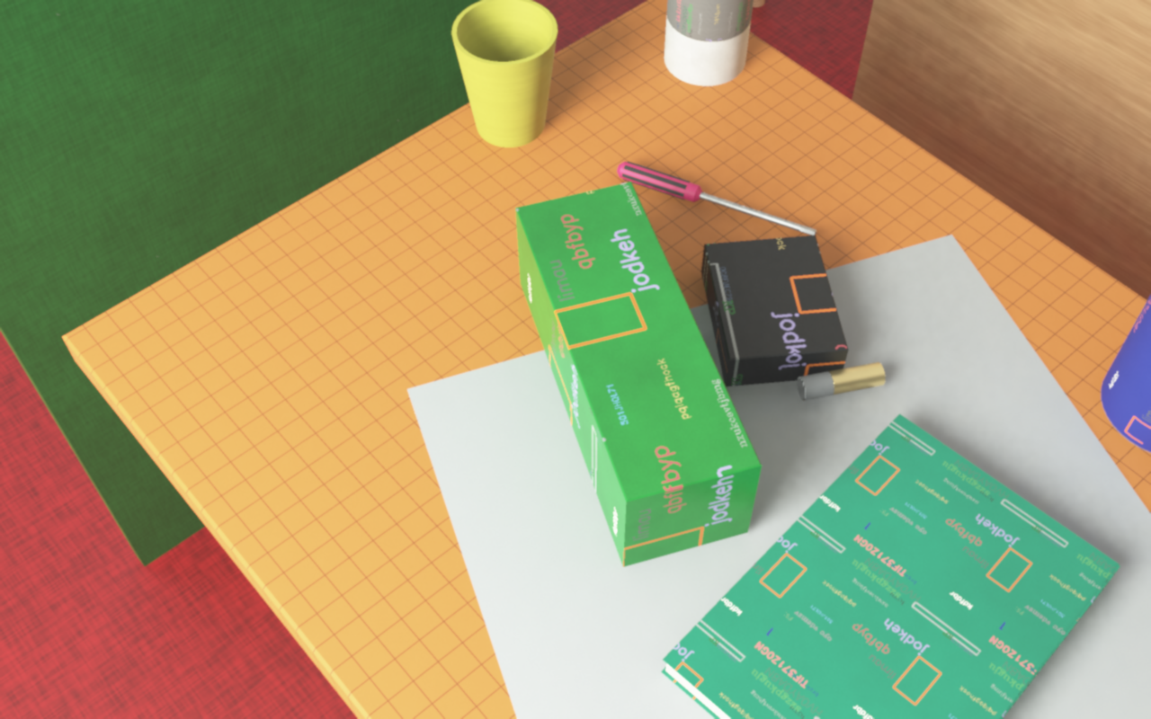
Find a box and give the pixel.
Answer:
(771, 310)

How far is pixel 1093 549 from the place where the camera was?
677mm

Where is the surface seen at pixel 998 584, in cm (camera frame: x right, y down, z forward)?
(22.1, 11.8, 66.5)

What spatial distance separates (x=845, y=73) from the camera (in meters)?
1.882

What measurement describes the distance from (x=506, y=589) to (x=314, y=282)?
0.252 meters

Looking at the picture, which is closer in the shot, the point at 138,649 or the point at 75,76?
the point at 75,76

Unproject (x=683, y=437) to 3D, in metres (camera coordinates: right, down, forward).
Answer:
(0.056, 0.040, 0.656)

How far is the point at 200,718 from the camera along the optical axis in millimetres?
1302

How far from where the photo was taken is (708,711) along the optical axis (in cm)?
64.2

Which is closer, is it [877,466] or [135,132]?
[877,466]

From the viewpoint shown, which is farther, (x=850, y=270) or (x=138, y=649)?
(x=138, y=649)

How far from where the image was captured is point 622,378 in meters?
0.678

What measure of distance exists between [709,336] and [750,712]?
0.809 ft

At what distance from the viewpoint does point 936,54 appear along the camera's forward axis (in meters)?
1.224

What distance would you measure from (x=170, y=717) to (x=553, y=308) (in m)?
0.820

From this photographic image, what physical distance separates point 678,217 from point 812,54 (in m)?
1.159

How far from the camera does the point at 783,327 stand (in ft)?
2.470

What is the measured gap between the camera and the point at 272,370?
773 millimetres
